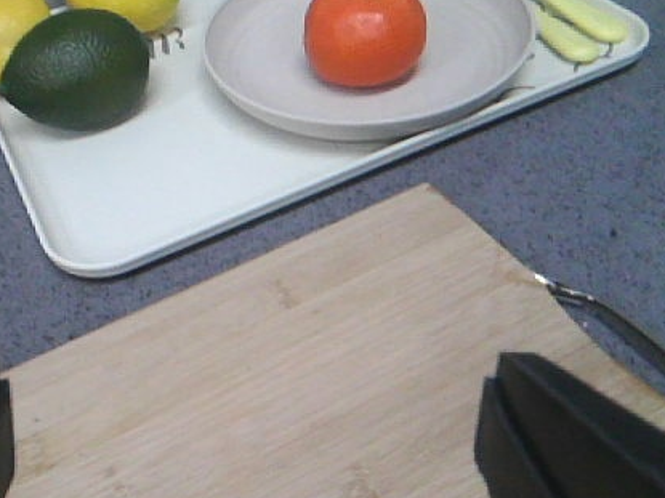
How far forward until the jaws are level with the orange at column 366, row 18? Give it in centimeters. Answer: 34.7 cm
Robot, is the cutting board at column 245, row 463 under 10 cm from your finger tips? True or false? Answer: False
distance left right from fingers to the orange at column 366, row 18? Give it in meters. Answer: Right 0.073 m
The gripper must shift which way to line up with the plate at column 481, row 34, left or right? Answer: Right
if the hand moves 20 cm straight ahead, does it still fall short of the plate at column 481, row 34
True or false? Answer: True
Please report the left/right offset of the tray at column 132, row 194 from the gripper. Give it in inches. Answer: Left 2.1 in
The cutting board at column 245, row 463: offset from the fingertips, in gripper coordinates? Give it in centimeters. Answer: Right 0.4 cm, down 11.1 cm and forward 14.4 cm
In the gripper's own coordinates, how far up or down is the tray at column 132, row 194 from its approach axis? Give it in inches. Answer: Down 2.4 in
